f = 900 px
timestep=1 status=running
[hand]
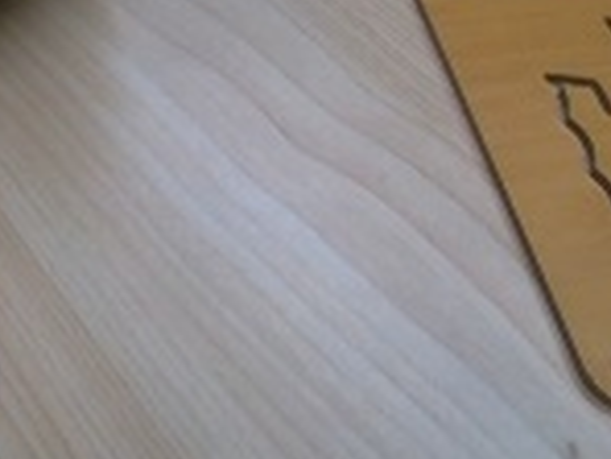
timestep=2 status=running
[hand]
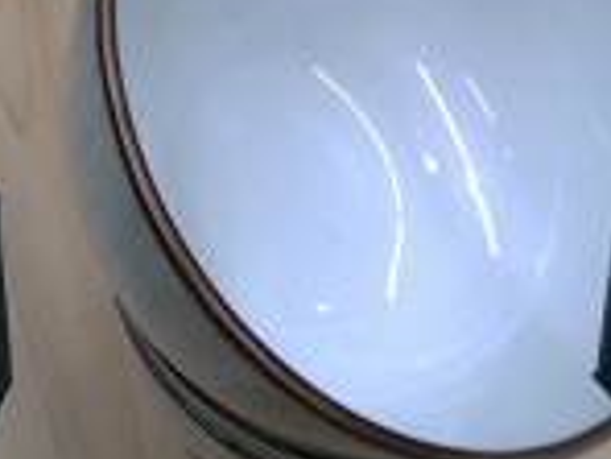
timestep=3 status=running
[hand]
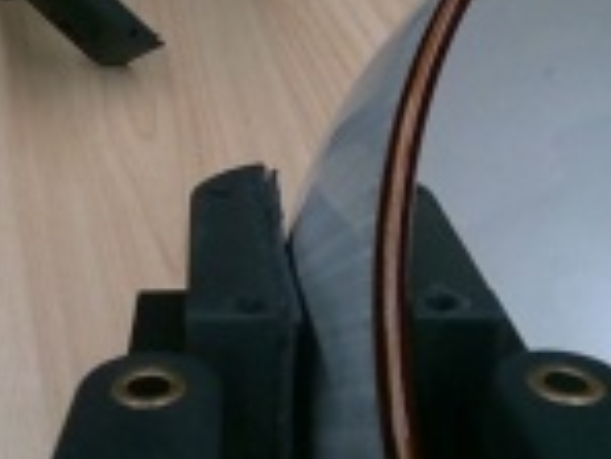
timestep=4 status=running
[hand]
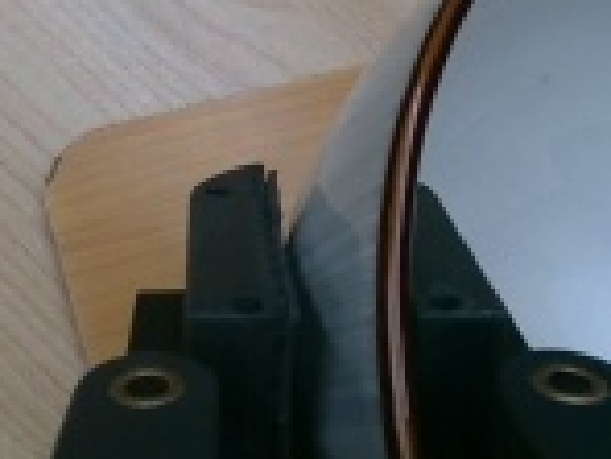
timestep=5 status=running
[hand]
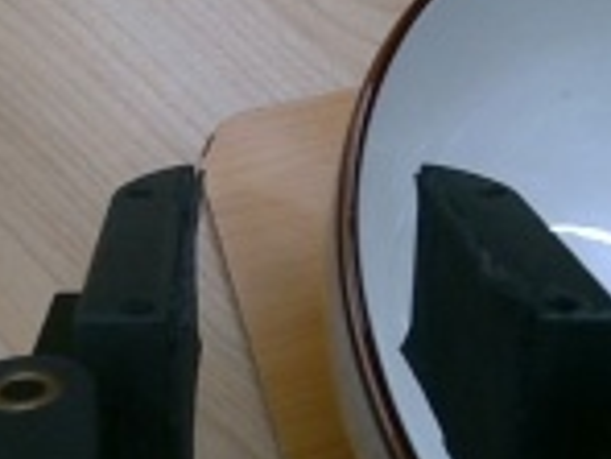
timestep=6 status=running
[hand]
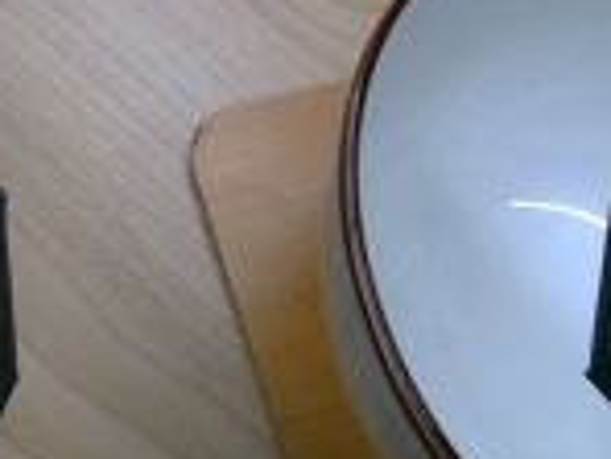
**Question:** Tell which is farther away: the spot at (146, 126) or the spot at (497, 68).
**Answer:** the spot at (146, 126)

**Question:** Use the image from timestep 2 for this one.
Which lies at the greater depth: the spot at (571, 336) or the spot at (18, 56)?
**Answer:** the spot at (18, 56)

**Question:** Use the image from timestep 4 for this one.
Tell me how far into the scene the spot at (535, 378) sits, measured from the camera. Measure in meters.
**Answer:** 0.069 m

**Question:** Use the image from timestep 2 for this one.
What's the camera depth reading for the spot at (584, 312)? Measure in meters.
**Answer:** 0.169 m

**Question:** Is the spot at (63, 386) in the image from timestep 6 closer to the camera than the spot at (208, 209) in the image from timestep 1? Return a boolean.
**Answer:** true

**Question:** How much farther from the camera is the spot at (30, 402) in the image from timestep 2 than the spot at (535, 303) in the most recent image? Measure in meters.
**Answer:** 0.043 m

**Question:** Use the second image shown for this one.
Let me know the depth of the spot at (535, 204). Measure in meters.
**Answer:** 0.180 m

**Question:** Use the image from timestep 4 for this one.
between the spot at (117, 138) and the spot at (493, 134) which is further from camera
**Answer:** the spot at (117, 138)

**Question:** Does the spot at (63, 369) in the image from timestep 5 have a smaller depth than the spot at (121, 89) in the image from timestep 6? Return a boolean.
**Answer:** true

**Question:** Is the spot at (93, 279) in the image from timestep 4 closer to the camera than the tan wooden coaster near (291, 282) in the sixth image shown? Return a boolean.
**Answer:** true

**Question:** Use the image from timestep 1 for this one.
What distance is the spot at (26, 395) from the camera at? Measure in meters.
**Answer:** 0.182 m

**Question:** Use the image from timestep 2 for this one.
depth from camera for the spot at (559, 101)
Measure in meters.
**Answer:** 0.183 m

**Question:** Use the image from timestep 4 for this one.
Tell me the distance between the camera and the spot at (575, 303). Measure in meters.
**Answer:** 0.141 m

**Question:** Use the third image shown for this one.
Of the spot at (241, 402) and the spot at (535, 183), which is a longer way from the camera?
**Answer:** the spot at (535, 183)

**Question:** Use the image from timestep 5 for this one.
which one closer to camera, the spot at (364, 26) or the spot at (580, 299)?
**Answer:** the spot at (580, 299)

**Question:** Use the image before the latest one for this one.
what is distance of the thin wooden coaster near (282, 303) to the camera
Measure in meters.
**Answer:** 0.169 m

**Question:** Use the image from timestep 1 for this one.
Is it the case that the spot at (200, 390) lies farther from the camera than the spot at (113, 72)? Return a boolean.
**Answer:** false

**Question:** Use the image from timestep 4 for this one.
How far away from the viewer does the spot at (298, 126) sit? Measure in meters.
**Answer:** 0.167 m

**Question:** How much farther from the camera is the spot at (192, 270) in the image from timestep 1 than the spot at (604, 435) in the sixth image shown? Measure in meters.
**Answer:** 0.027 m

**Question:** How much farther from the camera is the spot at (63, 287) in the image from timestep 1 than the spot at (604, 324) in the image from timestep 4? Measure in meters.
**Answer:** 0.053 m

